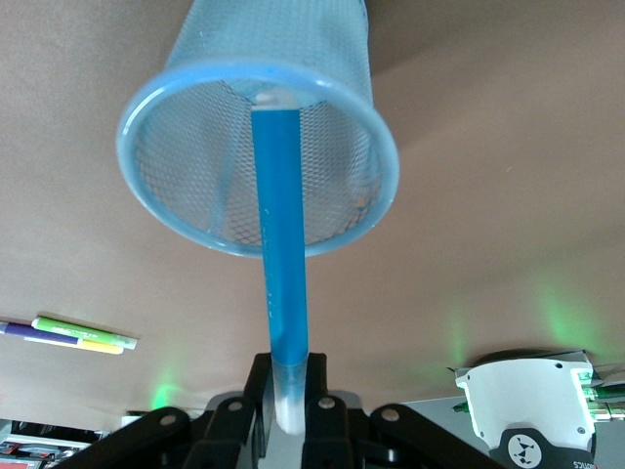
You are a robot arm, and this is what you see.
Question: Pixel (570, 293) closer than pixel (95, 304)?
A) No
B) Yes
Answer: B

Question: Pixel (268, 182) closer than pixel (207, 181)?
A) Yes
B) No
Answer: A

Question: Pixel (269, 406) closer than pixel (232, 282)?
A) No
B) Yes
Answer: B

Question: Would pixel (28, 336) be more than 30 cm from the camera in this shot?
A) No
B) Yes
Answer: B

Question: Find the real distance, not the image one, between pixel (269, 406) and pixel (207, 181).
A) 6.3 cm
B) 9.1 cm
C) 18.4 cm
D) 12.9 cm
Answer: B

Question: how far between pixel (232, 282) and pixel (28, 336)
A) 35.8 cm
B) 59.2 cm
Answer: A

